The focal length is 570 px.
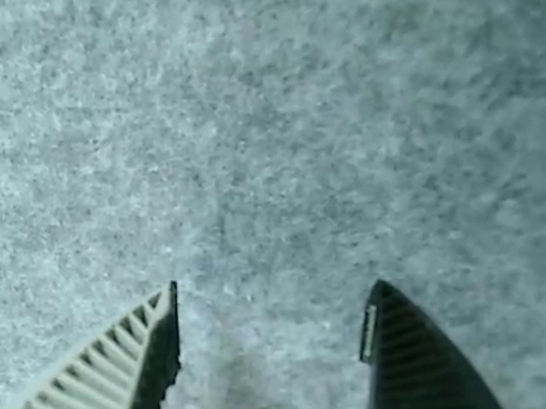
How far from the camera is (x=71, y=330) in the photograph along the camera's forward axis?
19.3cm

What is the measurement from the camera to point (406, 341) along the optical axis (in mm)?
109

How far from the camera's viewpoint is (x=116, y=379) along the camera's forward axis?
3.90 inches

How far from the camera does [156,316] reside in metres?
0.12

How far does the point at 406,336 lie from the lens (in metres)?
0.11

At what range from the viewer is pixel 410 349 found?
10.7 cm

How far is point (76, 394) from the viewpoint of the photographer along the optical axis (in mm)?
95
